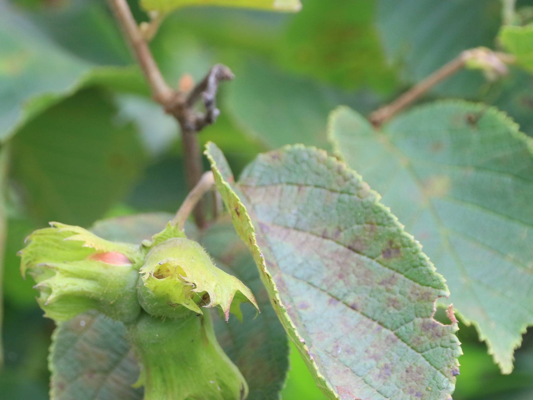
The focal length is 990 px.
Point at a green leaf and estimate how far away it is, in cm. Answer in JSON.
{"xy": [350, 301], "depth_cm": 20.5}
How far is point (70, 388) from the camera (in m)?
0.22
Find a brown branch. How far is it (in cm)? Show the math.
Location: (442, 75)
Edges: (369, 118), (509, 54)
Span in pixels = sqrt((509 - 369)^2 + (118 - 54)^2) = 154 px
Actual span ≈ 4.1 cm
Distance from the camera = focal length * actual span / span in pixels = 990 * 4.1 / 154 = 26.4 cm
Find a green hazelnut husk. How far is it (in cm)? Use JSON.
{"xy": [183, 370], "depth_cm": 20.3}
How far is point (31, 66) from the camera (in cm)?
29.7
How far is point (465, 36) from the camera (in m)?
0.32
